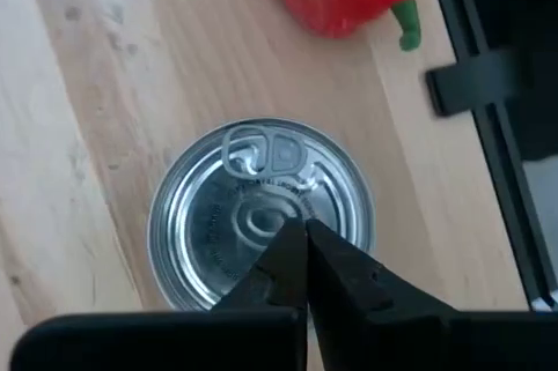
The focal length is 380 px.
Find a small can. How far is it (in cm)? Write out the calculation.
Position in the image: (261, 227)
Endpoints: (148, 241), (356, 167)
Apparent span = sqrt((356 - 148)**2 + (241 - 167)**2) = 221 px
Physical span ~ 8.4 cm
Distance = focal length * physical span / apparent span = 380 * 8.4 / 221 = 14.4 cm
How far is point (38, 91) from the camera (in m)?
0.160
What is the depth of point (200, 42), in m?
0.173
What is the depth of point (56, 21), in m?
0.162
